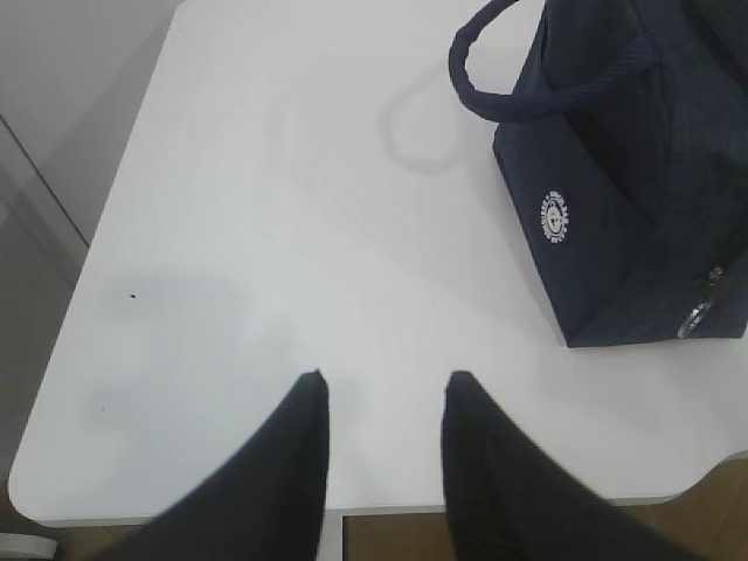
- How far apart are the jaw tips and the bag seen at x=621, y=187? Use millimetres.
- Approximately 227 millimetres
